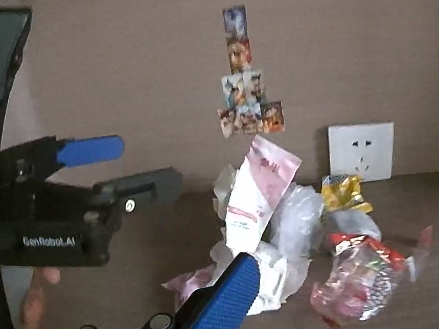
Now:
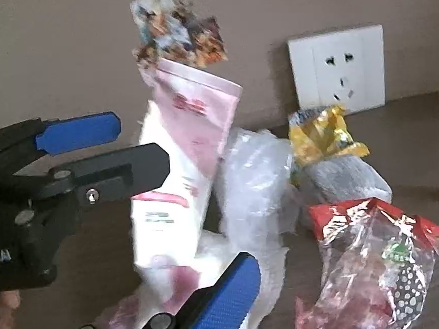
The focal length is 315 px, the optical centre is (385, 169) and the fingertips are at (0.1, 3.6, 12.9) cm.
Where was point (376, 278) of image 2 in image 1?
[361, 278]
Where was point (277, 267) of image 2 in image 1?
[303, 268]
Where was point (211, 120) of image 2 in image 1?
[281, 176]
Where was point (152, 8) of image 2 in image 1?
[236, 84]
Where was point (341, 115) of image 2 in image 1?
[358, 182]
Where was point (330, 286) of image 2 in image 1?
[334, 276]
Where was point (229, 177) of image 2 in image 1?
[285, 210]
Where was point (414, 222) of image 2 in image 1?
[389, 253]
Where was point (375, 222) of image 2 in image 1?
[365, 247]
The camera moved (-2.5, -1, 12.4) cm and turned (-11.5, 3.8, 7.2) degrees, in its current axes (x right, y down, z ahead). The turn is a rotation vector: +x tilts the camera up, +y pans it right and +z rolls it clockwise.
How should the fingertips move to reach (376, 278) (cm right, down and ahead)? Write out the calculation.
Match in image 1: (361, 278)
Lens distortion: small
With the camera's turn undone = (361, 278) rotated by (11.5, -3.8, -7.2) degrees = (351, 215)
Shift in y = 215 - 278 = -63 px
Pixels from centre = 215 - 169 = 46 px
Depth = (focal length × move down - pixels from centre × move ahead) / shift = (315 × (-1) - 46 × 12.4) / (-63) = (-315 - 570.4) / (-63) = -885.4 / (-63) = 14.1 cm
Right of the camera ≈ -0.4 cm
Down from the camera ≈ 5.1 cm
Offset = (right, down, depth) - fingertips = (-0.4, 5.1, 14.1) - (0.1, 3.6, 12.9) = (-0.5, 1.5, 1.2) cm
Would the fingertips close on that exact spot? maybe
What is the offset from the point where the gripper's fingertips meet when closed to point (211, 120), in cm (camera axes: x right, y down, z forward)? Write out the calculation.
Match in image 1: (281, 176)
Lens distortion: too large to triangulate
Depth ≈ 14.5 cm
Right of the camera ≈ -9.1 cm
Down from the camera ≈ -2.5 cm
Offset = (right, down, depth) - fingertips = (-9.1, -2.5, 14.5) - (0.1, 3.6, 12.9) = (-9.2, -6.1, 1.6) cm
Would the fingertips close on that exact spot? no
